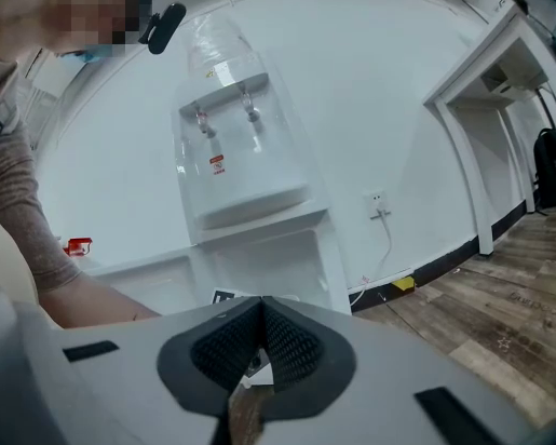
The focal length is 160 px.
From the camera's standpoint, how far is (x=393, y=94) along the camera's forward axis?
54.5 cm

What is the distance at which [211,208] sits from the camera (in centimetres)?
28.7

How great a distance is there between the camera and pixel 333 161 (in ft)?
1.870

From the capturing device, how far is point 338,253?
1.085 feet

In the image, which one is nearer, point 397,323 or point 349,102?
point 397,323

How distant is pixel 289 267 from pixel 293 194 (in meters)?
0.289

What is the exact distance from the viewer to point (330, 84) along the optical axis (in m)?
0.571

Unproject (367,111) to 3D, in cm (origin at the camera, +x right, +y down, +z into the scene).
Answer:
(38.1, -45.5, 55.8)

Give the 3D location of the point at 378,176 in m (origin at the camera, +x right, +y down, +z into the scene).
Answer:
(0.381, -0.170, 0.556)

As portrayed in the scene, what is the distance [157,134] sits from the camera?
64.6 centimetres

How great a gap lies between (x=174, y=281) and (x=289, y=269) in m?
0.328

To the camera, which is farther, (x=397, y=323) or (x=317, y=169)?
(x=397, y=323)

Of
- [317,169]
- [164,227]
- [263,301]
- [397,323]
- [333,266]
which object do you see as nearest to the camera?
[263,301]

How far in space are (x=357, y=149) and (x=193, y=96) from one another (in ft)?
1.888

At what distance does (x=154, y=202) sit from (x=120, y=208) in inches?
11.30

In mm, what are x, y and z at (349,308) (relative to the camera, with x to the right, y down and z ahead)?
(159, 190, 327)

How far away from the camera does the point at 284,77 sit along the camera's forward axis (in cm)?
58.8

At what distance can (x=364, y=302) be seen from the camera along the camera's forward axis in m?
0.551

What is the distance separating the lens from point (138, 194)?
2.125 ft

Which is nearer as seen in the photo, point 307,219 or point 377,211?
point 307,219

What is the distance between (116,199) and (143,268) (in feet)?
2.556

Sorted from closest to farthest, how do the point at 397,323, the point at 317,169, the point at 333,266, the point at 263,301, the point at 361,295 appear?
the point at 263,301 → the point at 317,169 → the point at 333,266 → the point at 397,323 → the point at 361,295

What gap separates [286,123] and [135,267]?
1.419 ft
